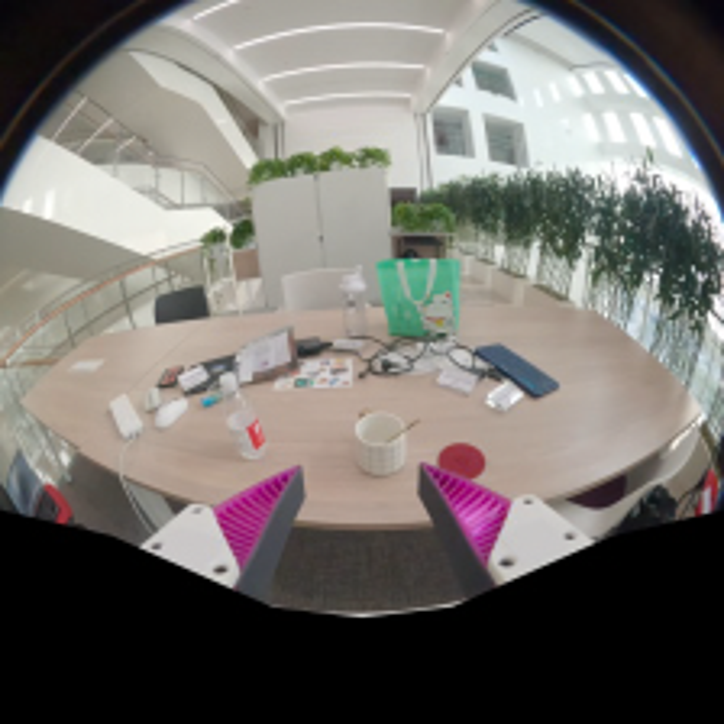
The green bag has a width of 0.24 m.
